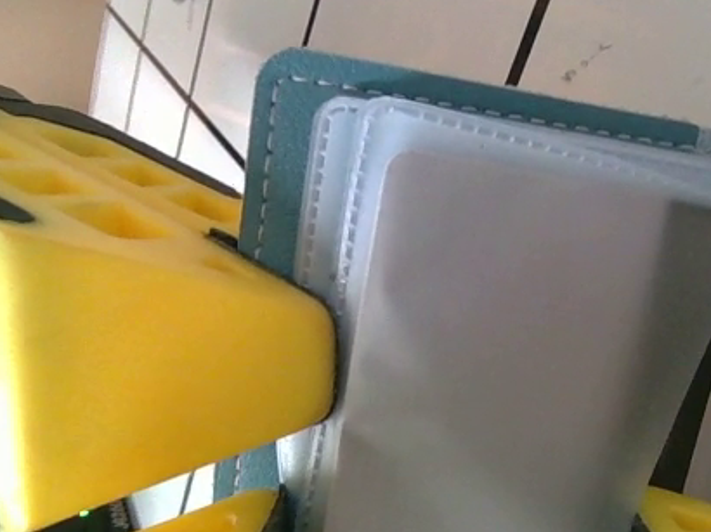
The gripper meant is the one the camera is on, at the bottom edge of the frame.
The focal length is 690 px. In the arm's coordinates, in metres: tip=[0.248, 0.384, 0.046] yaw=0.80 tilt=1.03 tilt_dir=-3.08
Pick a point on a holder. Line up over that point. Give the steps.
Holder: at (406, 87)
Spot straight below the gripper: (455, 528)
Gap right in the picture ≈ 0.014 m, ignoring height (the point only appears left of the landing spot because of the viewpoint)
Gap up in the picture ≈ 0.054 m
Picture right, in the arm's axes = (cos(yaw), sin(yaw)) = (cos(0.80), sin(0.80)) = (0.697, 0.717)
Picture up, in the arm's axes = (-sin(yaw), cos(yaw)) = (-0.717, 0.697)
Move = gap right × picture right + gap up × picture up = 0.014 × (0.697, 0.717) + 0.054 × (-0.717, 0.697) = (-0.029, 0.048) m
Goal = tip + move = (0.248, 0.384) + (-0.029, 0.048) = (0.219, 0.432) m
Length of the move = √((-0.029)² + 0.048²) = 0.056 m
Lined up before the move (within 0.02 m)? 0.056 ≥ 0.02, so no
